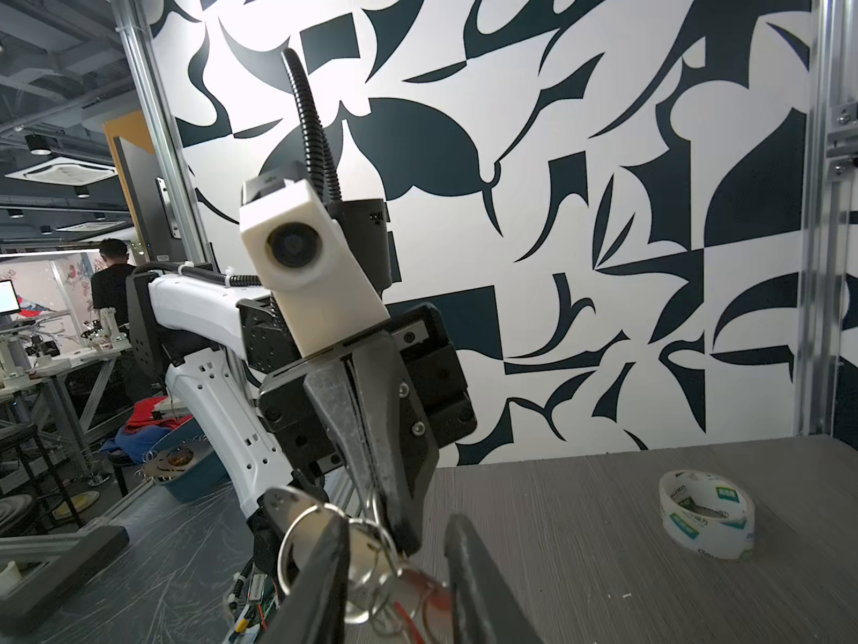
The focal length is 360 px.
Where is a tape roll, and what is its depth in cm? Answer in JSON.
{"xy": [715, 499], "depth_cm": 45.5}
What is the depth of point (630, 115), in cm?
55.0
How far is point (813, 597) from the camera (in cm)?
35.3
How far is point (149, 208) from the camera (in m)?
0.693
